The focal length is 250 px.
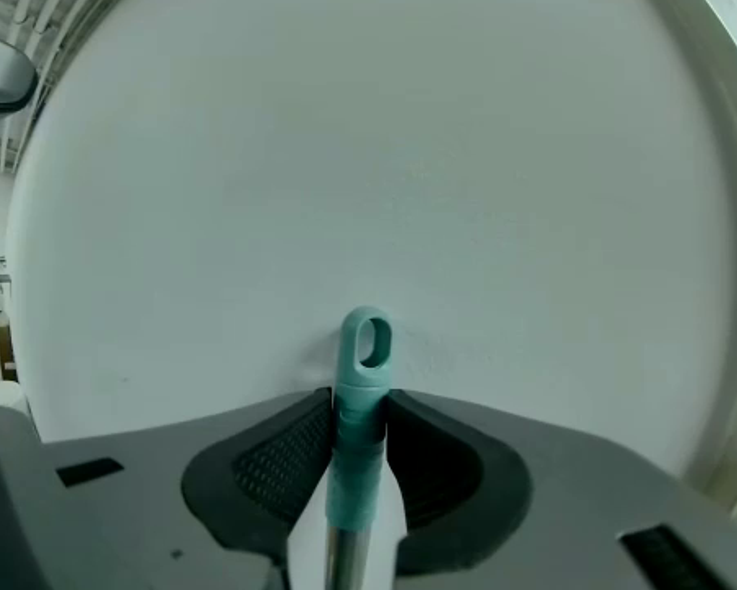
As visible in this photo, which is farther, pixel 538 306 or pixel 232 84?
pixel 232 84

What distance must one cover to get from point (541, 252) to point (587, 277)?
0.086ft

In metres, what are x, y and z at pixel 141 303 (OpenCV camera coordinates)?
(-0.185, 0.012, 0.158)

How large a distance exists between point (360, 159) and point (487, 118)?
0.224ft

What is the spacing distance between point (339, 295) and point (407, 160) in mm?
74

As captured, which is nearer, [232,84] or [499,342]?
[499,342]

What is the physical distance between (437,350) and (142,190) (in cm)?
25.9

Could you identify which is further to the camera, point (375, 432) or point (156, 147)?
point (156, 147)

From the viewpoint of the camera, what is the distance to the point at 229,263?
13.4cm

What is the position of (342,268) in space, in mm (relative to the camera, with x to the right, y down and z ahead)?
(-13, -13, 119)

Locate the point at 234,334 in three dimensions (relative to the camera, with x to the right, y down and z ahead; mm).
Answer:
(-79, 25, 135)

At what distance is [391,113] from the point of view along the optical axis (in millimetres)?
108

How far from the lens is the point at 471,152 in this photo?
0.331 feet

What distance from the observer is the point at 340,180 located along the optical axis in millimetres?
117

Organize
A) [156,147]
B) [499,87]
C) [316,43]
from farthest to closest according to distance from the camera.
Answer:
1. [156,147]
2. [316,43]
3. [499,87]

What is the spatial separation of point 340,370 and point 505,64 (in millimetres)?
180

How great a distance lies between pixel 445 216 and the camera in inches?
4.19

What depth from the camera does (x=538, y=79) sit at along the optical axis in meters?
0.09

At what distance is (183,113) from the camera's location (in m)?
0.14

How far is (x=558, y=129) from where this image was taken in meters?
0.09

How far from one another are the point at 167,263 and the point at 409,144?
18.0 centimetres

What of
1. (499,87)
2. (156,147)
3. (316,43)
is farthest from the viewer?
(156,147)

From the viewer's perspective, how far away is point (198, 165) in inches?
5.48
